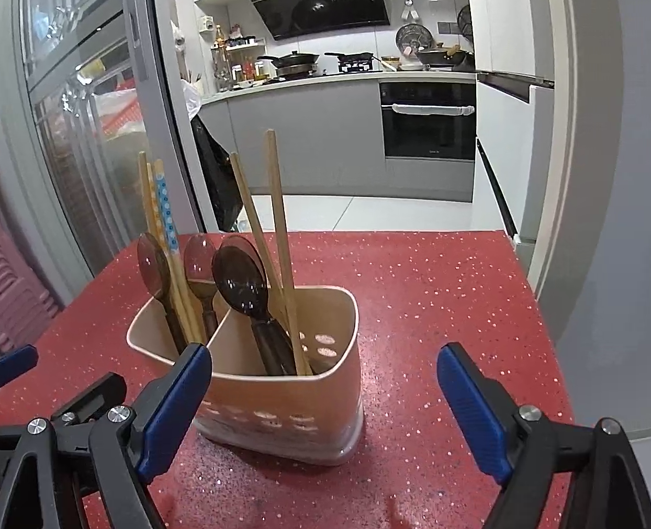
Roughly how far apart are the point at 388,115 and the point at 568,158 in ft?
5.278

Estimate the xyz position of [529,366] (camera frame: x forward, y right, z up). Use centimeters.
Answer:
(27.3, 21.2, -10.5)

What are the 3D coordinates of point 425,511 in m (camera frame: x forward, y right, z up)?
(0.182, 0.077, -0.188)

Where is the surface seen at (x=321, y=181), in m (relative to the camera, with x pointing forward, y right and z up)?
(2.110, -0.029, 0.557)

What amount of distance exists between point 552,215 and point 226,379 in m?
0.410

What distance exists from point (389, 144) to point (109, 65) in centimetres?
160.3

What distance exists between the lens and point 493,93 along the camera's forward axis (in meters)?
0.722

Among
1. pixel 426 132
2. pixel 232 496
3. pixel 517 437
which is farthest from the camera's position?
pixel 426 132

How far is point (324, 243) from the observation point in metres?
0.534

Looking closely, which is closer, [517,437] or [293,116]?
[517,437]

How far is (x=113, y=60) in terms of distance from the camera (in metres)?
0.469

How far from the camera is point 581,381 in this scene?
1.472ft

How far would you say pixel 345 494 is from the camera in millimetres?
207

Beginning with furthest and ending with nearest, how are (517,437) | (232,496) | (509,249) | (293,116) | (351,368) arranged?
1. (293,116)
2. (509,249)
3. (232,496)
4. (351,368)
5. (517,437)

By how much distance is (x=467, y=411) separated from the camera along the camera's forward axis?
3.39 inches

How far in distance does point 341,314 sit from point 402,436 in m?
0.129

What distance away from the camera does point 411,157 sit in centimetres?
180.9

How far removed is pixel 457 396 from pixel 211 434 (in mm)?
234

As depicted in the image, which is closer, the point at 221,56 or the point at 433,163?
the point at 433,163

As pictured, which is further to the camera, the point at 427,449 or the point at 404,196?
the point at 404,196

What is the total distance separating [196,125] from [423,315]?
866mm

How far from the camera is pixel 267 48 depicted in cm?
211.5

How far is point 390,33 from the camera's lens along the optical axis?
70.81 inches
